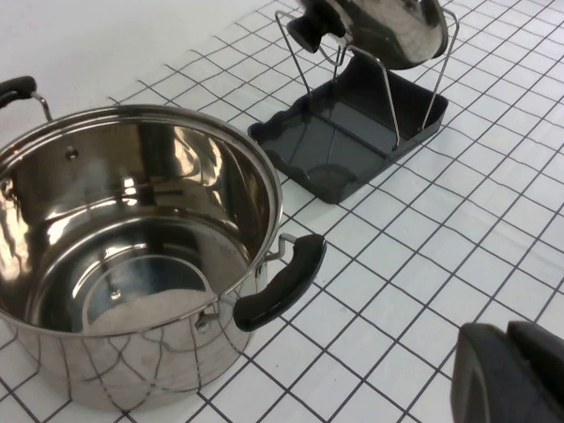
- Which of the two, the rods located at (389,93) or the lid located at (385,17), is further from the camera?
= rods
- The tray located at (338,129) and the spot at (434,331): which one is nearer to the camera?
= spot at (434,331)
- Camera distance of the spot at (418,418)? In mm, please.
= 451
- Is the spot at (556,210) in excess of 400 millimeters from the lens? Reply YES or NO.
= YES
